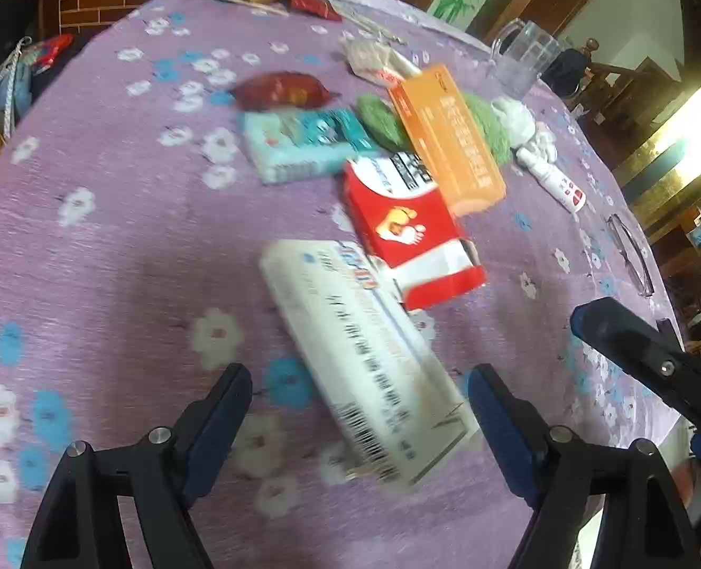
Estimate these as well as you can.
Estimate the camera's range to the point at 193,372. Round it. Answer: Around 12 centimetres
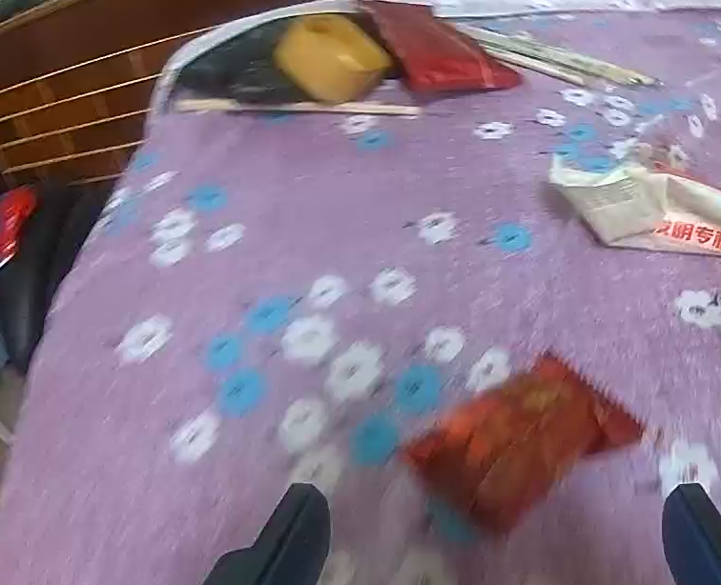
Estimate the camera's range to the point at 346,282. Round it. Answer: Around 27 centimetres
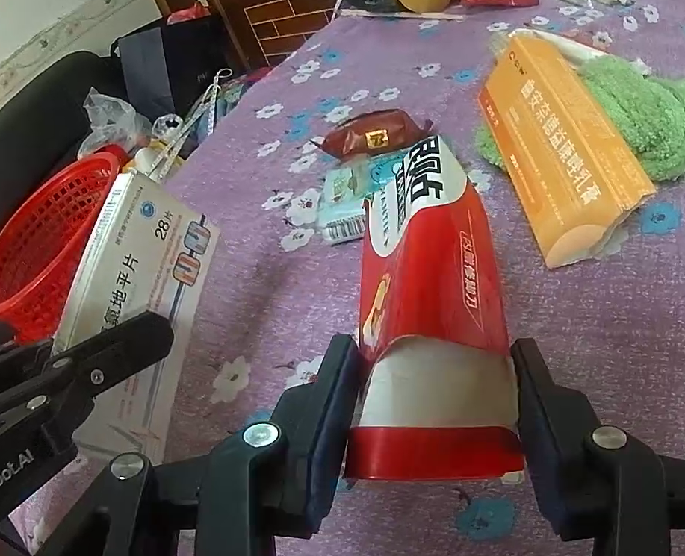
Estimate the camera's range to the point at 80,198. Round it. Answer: Around 46 centimetres
